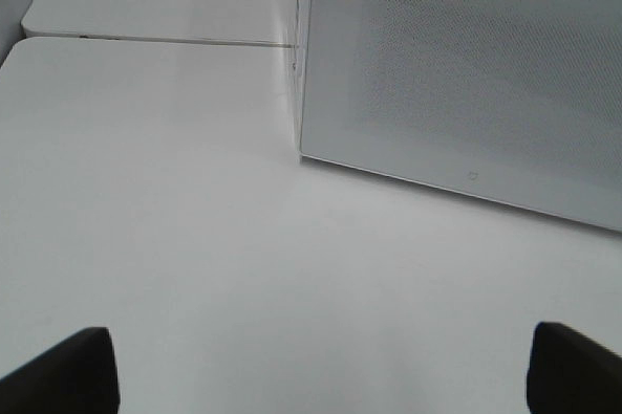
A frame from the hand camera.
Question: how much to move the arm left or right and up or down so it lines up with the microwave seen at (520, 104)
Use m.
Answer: right: 0.164; up: 0.016

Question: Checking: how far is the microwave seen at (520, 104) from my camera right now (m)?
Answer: 0.428

